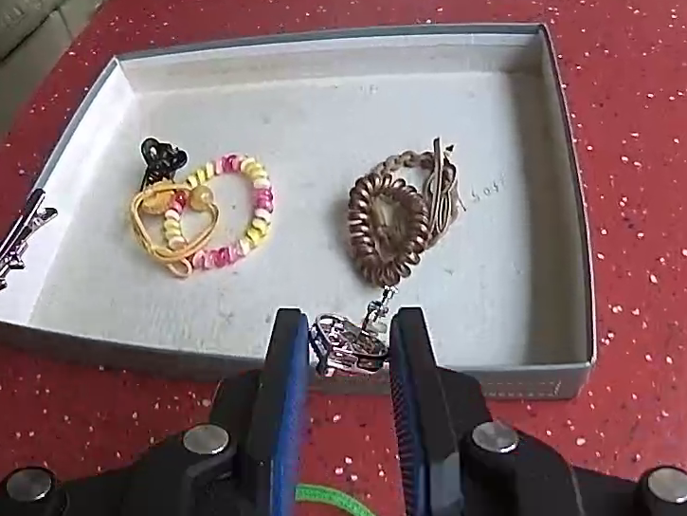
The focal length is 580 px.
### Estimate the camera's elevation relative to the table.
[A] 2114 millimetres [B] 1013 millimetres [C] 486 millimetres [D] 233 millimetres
D

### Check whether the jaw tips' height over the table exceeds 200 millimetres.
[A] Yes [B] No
B

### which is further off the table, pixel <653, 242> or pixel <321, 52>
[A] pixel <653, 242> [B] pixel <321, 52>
B

